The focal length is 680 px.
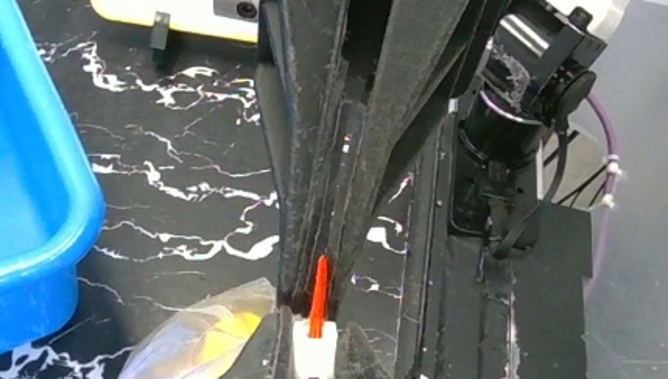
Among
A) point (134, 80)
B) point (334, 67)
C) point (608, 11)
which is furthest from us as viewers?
point (134, 80)

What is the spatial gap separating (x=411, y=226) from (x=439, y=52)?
0.39m

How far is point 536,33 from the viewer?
458 mm

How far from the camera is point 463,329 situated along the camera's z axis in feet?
1.54

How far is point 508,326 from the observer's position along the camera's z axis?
1.561ft

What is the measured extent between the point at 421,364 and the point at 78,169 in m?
0.25

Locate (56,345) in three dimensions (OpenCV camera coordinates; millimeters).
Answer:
(-179, 100, 423)

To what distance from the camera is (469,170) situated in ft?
1.79

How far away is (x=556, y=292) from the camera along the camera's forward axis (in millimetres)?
496

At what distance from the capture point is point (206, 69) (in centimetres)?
58.8

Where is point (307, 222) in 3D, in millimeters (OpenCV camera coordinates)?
(-5, 7, 137)

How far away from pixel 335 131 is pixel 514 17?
1.191ft

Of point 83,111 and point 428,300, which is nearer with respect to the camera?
point 428,300

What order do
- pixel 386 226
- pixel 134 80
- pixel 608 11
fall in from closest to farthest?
pixel 608 11 → pixel 386 226 → pixel 134 80

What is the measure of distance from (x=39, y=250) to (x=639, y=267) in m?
0.43

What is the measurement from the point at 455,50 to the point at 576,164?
1.532 ft

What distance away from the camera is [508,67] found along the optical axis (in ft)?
1.56

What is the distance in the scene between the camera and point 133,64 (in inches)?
22.84

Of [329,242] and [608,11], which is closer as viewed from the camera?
[329,242]

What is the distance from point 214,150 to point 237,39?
105mm

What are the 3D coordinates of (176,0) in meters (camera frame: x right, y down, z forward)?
(-0.131, -0.156, 0.575)

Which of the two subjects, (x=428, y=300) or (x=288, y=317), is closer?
(x=288, y=317)

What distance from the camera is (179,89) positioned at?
0.57m
